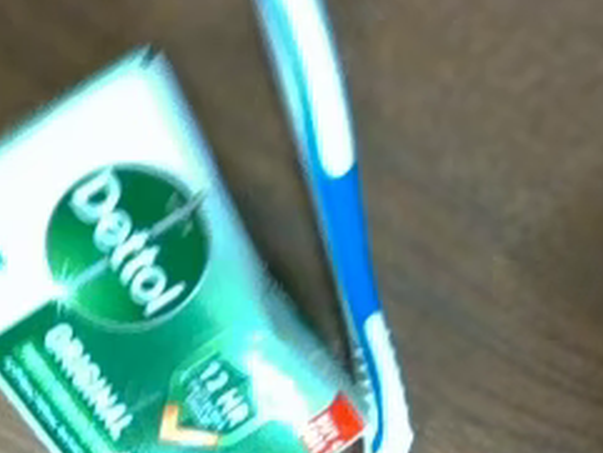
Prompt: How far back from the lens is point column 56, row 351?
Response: 133 mm

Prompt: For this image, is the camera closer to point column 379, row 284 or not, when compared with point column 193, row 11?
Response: no

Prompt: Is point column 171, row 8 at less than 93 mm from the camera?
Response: no

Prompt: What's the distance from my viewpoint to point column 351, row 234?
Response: 170 mm

